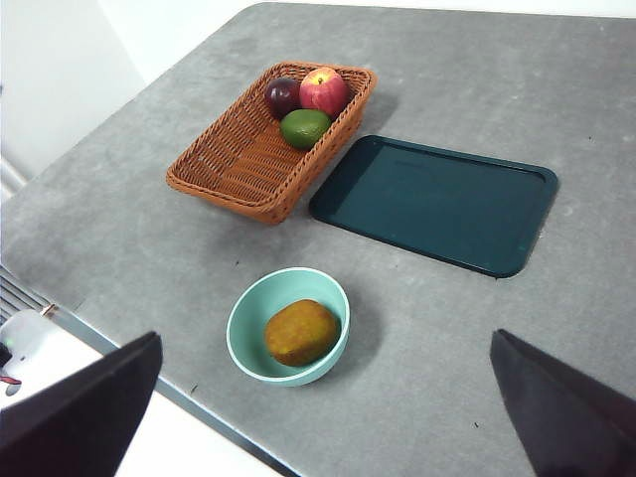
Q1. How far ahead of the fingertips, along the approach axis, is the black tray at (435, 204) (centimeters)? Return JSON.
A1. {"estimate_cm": 41.0}

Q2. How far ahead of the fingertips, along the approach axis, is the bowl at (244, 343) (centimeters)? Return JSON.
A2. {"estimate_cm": 26.8}

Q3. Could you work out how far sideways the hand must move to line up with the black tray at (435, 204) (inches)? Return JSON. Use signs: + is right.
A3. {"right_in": 5.2}

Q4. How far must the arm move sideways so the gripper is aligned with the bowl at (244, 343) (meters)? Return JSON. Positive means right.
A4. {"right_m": -0.080}

